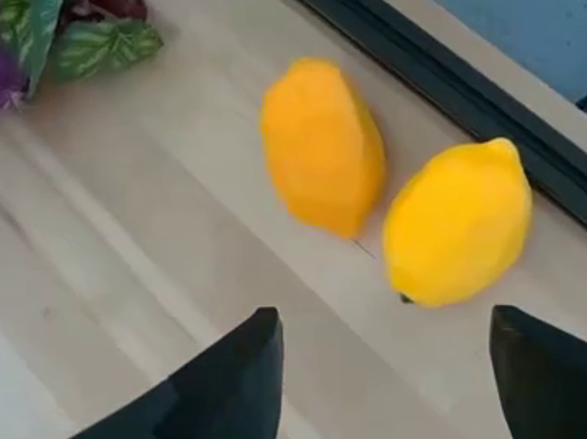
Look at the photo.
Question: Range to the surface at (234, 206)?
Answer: 26.8 centimetres.

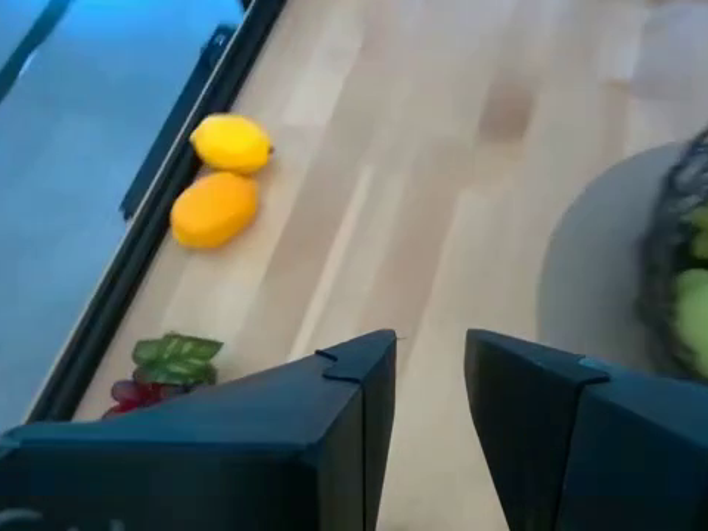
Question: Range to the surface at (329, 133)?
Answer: 47.5 centimetres.

